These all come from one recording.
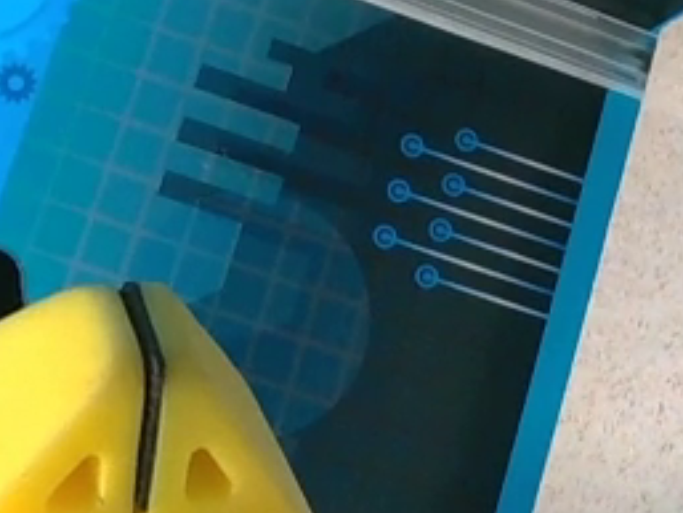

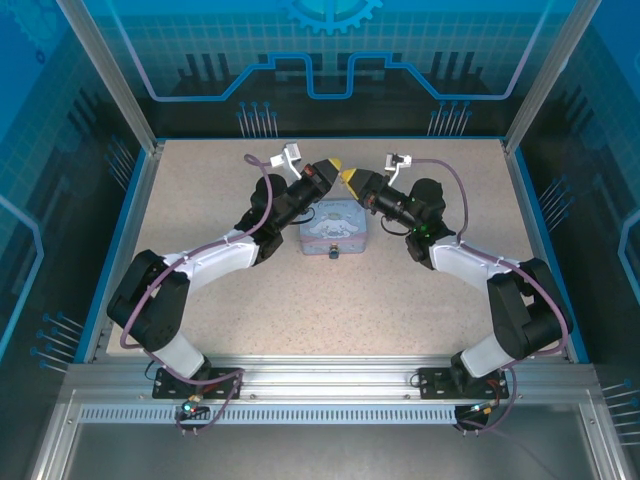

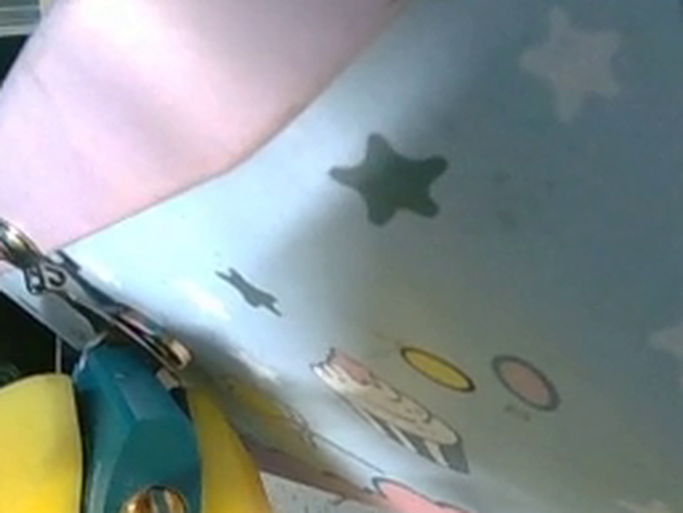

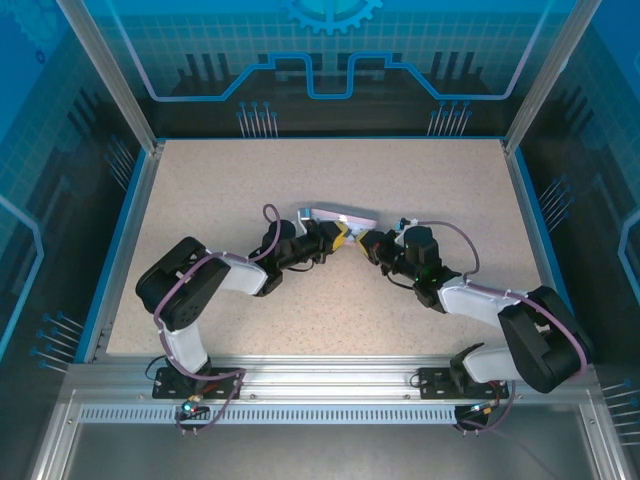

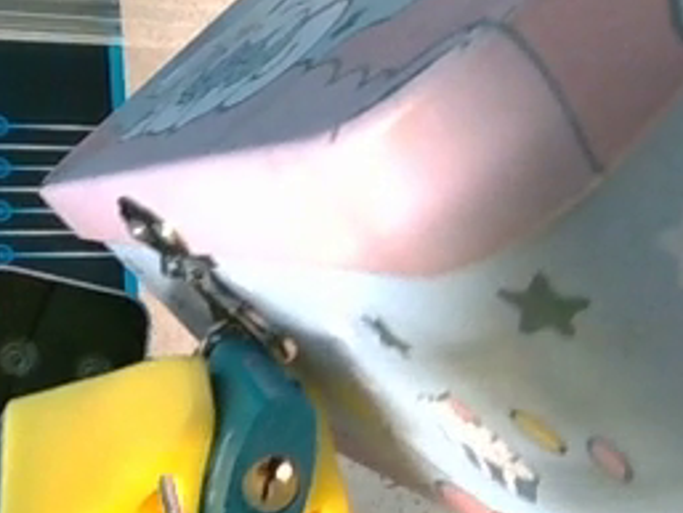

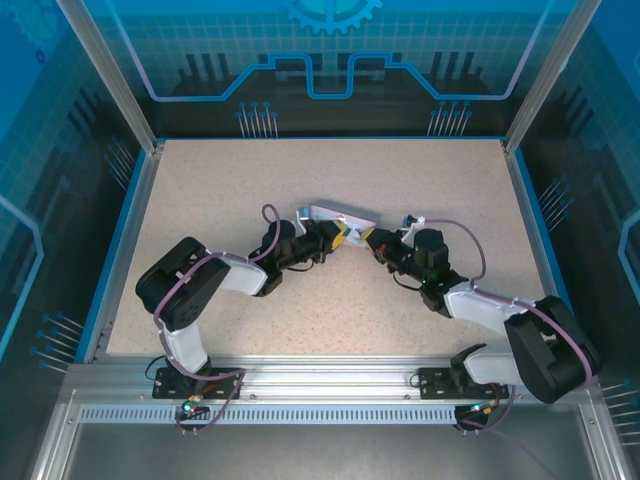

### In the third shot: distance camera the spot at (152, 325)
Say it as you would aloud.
twelve centimetres

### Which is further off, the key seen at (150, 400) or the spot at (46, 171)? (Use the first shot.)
the spot at (46, 171)

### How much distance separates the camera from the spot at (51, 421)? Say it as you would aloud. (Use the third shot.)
twelve centimetres

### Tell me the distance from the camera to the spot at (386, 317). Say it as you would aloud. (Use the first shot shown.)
seventy-eight centimetres

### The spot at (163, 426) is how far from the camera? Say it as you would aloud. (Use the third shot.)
eleven centimetres

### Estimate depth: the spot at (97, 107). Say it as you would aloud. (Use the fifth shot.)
eighty-six centimetres

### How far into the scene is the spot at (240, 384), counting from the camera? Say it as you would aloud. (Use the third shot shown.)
twelve centimetres

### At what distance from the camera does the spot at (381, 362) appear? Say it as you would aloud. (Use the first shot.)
seventy-eight centimetres

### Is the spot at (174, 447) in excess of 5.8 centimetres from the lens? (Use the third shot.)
yes

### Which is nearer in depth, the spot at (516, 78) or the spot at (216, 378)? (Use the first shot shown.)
the spot at (216, 378)

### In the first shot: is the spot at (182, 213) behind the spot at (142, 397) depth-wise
yes

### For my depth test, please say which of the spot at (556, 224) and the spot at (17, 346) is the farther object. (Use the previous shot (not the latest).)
the spot at (17, 346)

